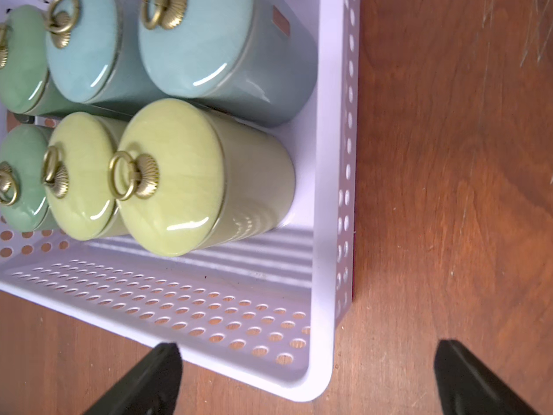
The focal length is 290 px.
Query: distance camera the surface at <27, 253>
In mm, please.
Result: 315 mm.
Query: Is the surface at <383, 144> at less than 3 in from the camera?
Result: No.
